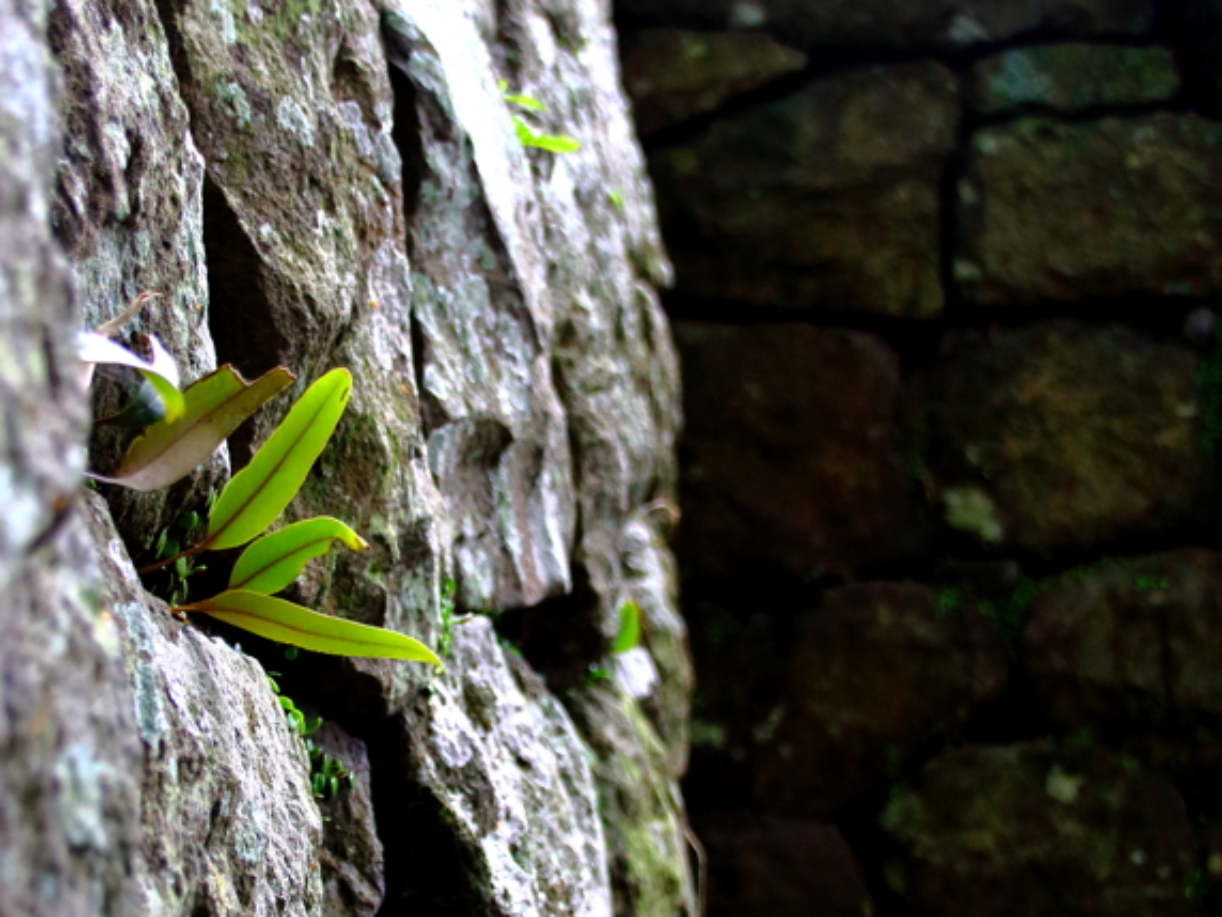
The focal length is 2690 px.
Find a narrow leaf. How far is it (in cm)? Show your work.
Location: (308, 627)
Opposite edges: (184, 603), (441, 665)
Apparent span = sqrt((441 - 184)^2 + (665 - 603)^2) = 264 px
Actual span ≈ 9.0 cm
Depth = focal length * actual span / apparent span = 2690 * 9.0 / 264 = 91.7 cm
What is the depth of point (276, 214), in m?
0.99
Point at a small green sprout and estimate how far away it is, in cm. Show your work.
Location: (246, 501)
Opposite edges: (133, 308), (347, 655)
Apparent span = sqrt((347 - 133)^2 + (655 - 308)^2) = 408 px
Actual span ≈ 13.6 cm
Depth = focal length * actual span / apparent span = 2690 * 13.6 / 408 = 89.7 cm
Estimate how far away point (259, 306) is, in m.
0.97
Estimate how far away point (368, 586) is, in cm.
101.2
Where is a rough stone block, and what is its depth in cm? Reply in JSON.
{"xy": [101, 5], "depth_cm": 84.6}
